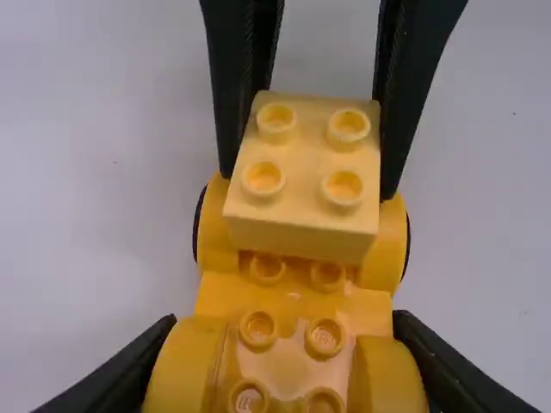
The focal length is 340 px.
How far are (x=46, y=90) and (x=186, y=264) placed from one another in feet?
0.364

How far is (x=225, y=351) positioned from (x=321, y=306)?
2.5cm

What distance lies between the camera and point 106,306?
103mm

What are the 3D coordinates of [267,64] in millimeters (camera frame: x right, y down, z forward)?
(-5, -46, 106)

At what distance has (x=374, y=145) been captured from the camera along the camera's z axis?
7.9 centimetres

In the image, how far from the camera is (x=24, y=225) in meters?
0.115

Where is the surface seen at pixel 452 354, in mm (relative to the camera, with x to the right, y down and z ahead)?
(34, 29, 68)

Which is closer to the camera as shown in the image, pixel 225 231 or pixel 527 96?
pixel 225 231

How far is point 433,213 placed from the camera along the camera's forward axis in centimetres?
12.7

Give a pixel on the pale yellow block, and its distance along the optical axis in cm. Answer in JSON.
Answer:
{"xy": [300, 171], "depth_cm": 7.6}

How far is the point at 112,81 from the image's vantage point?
0.156 meters

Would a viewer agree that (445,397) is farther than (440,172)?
No

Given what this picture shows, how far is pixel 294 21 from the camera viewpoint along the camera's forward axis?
18.9 centimetres

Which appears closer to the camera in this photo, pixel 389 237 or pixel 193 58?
pixel 389 237

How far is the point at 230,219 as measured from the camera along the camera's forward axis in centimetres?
7.4

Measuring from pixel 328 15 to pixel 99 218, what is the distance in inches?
6.54

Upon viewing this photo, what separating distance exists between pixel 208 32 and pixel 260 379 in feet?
0.255

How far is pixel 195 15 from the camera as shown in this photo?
0.614 feet
